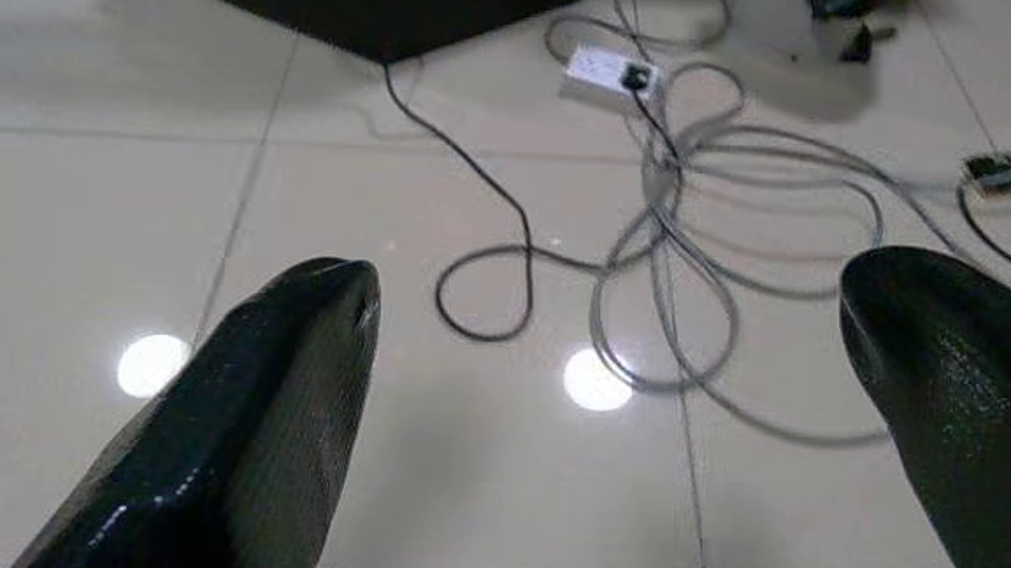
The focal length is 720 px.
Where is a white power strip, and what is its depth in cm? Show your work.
Location: (606, 79)
Edge pixels: (567, 67), (656, 94)
Apparent size = sqrt((656 - 567)^2 + (94 - 67)^2) = 93 px
Physical size ≈ 14.0 cm
Depth = focal length * physical size / apparent size = 720 * 14.0 / 93 = 108.4 cm
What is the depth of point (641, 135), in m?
1.06
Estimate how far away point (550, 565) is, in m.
0.71
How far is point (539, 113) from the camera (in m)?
1.08
